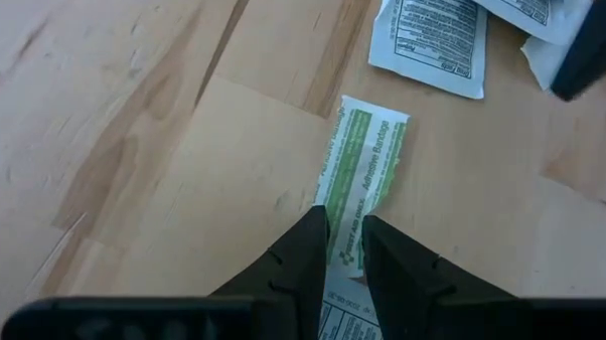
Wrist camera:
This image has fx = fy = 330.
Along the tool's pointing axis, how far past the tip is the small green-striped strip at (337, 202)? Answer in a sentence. The along-axis distance from the fingertips to the small green-striped strip at (337, 202) works out to 1.0 cm.
